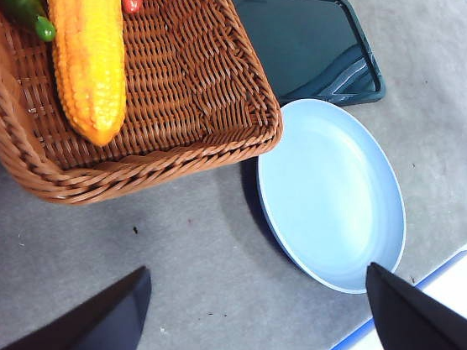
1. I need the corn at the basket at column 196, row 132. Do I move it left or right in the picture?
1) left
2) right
2
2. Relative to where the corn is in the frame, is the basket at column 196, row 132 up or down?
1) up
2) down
2
